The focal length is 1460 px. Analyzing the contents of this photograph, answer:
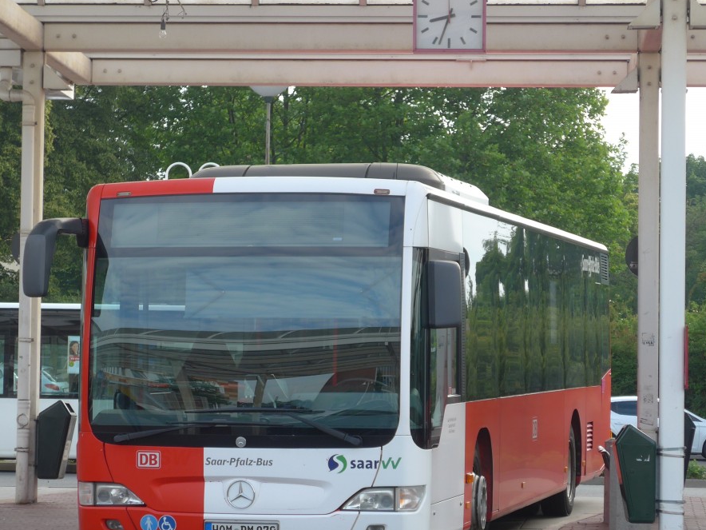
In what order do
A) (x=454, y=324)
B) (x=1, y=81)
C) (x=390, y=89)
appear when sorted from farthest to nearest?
(x=390, y=89) > (x=1, y=81) > (x=454, y=324)

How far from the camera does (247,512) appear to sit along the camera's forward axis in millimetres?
9972

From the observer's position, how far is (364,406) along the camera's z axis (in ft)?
32.9

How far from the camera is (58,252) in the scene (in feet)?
137

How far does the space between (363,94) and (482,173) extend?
4362mm

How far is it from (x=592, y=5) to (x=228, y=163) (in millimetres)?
31196

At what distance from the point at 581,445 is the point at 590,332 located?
4.46ft

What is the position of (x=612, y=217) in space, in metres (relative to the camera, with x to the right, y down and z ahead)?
(8.12, -1.49, 45.70)

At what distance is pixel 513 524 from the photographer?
16.1 meters

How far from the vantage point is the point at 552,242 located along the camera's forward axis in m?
15.2

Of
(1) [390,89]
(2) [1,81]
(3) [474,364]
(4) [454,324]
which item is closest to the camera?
(4) [454,324]

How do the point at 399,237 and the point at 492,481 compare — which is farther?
the point at 492,481

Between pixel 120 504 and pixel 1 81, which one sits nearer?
pixel 120 504

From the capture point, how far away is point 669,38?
39.2 feet

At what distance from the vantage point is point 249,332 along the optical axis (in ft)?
33.2

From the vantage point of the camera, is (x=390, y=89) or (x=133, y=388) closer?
(x=133, y=388)

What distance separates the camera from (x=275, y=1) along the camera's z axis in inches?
576

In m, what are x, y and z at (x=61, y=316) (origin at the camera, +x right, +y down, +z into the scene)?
(-4.66, 0.82, 23.17)

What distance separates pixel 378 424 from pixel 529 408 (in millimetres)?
4233

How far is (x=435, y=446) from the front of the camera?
1031 cm

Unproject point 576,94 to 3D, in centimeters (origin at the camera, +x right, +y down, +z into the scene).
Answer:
(684, -521, 4491)

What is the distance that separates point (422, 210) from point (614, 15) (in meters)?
5.06

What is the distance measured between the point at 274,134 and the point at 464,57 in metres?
29.1
